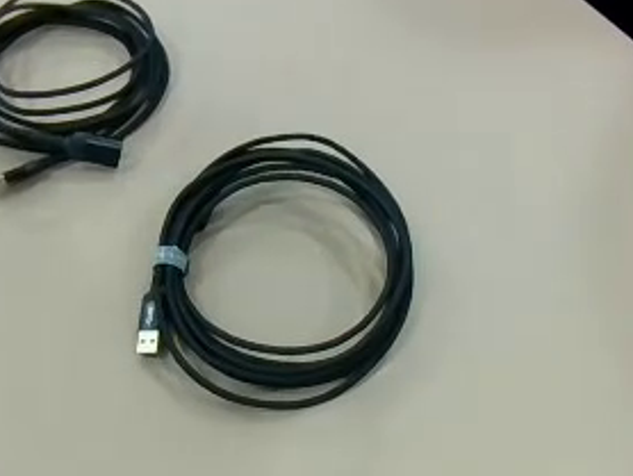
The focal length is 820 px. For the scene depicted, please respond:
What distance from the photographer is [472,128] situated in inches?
21.02

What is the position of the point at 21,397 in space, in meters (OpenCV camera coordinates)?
(-0.158, 0.083, 0.415)

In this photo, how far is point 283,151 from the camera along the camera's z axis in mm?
486

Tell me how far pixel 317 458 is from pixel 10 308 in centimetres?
19.1

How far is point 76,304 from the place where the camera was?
44.7 cm

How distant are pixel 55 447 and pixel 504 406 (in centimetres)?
24.2

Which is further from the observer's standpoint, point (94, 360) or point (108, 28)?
point (108, 28)

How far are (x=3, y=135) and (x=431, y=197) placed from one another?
26.8cm

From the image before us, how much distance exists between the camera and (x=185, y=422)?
1.367 feet

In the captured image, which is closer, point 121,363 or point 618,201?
point 121,363

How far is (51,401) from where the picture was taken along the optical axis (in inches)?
16.37

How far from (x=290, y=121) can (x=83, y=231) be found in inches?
5.84

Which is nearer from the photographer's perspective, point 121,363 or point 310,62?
point 121,363

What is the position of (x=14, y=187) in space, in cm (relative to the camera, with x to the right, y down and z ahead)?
(-18.4, -3.4, 48.3)

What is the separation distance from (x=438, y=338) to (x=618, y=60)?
281mm

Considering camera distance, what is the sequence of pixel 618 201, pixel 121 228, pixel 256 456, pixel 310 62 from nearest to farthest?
pixel 256 456 < pixel 121 228 < pixel 618 201 < pixel 310 62

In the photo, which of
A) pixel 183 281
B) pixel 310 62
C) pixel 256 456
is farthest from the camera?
pixel 310 62

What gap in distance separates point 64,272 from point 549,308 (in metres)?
0.282

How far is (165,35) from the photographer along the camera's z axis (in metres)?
0.556

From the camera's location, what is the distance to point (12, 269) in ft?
1.490

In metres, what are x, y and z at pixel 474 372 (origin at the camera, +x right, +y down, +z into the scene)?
(0.088, 0.073, 0.446)

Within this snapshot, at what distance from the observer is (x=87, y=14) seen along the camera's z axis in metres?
0.546

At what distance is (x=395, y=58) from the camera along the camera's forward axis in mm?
561
